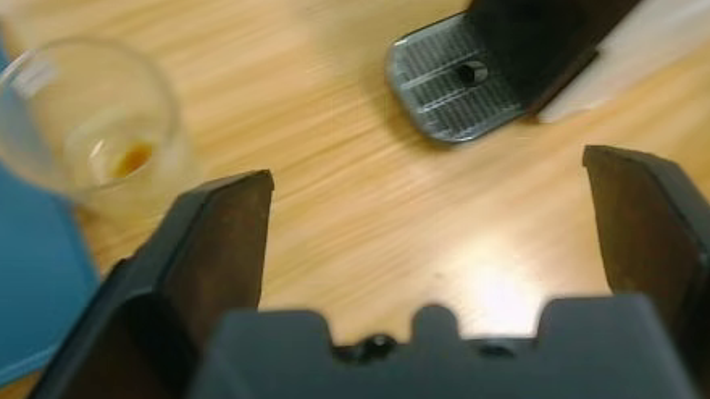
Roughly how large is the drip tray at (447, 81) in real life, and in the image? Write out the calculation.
True span ~ 8.3 cm
Opposite edges: (415, 31), (480, 135)
Apparent span = sqrt((480 - 415)**2 + (135 - 31)**2) = 123 px
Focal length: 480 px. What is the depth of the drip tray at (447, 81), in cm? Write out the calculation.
Distance from the camera = focal length * true span / apparent span = 480 * 8.3 / 123 = 32.4 cm
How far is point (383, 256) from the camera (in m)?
0.303
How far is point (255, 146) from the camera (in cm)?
30.2
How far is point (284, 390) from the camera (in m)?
0.050
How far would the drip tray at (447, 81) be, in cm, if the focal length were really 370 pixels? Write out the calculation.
Distance from the camera = focal length * true span / apparent span = 370 * 8.3 / 123 = 25.0 cm
